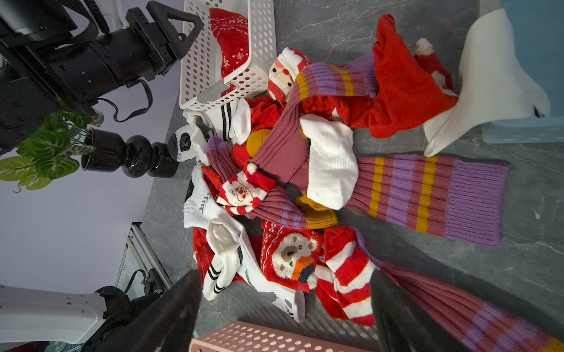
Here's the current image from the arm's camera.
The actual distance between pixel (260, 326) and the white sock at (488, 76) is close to 39.0 cm.
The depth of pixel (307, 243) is 27.0 cm.
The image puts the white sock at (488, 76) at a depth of 14.0 cm.
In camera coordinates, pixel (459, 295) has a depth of 18.7 cm.
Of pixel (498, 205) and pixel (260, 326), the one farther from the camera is pixel (260, 326).
